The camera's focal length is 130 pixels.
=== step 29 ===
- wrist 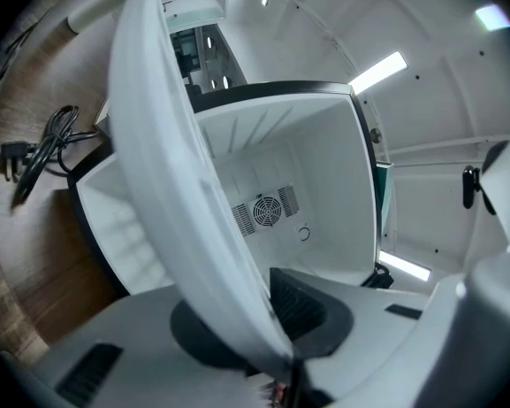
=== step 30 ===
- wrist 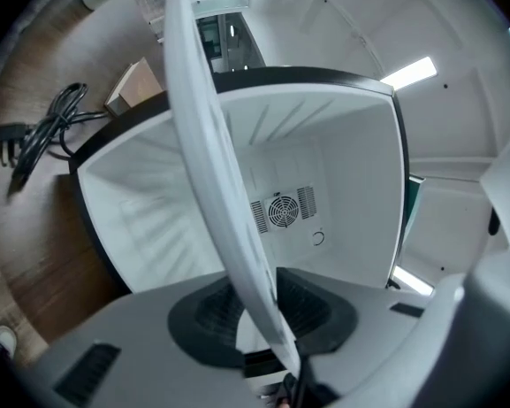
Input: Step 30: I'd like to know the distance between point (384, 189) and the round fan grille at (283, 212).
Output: Measured point to point, point (384, 189) and the round fan grille at (283, 212) are 21.9 cm apart.
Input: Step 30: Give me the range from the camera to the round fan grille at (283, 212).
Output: By my estimate, the round fan grille at (283, 212) is 32.6 cm from the camera.
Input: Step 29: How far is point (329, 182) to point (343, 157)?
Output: Straight-line distance, point (329, 182) to point (343, 157): 7.4 cm.
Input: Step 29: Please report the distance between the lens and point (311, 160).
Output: Point (311, 160) sits 29.8 cm from the camera.
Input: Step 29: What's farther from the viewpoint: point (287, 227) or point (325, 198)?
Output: Comparing how far point (287, 227) and point (325, 198) are from the camera, the farther is point (287, 227).
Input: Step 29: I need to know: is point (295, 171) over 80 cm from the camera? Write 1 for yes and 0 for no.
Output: 0
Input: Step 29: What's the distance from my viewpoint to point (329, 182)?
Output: Looking through the camera, point (329, 182) is about 27.5 cm away.
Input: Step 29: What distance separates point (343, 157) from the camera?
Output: The estimated depth of point (343, 157) from the camera is 21.2 cm.
